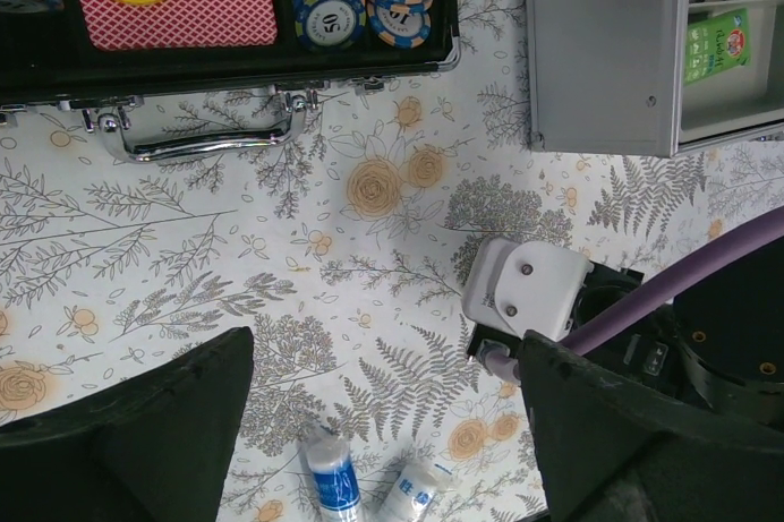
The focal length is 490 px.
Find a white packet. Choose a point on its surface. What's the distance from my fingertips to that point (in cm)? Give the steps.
Where the fingertips would meet: at (381, 338), depth ≈ 14.9 cm
White packet: at (424, 480), depth ≈ 38.3 cm
Ahead = object depth - fingertip depth = 38.3 - 14.9 = 23.4 cm
Right of the fingertips ≈ 3.0 cm
Down from the fingertips ≈ 14.2 cm
Distance = sqrt(ahead^2 + right^2 + down^2) = sqrt(23.4^2 + 3.0^2 + 14.2^2) = 27.5 cm
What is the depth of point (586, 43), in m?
0.30
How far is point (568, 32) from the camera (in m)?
0.32
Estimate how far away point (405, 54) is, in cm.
27.6
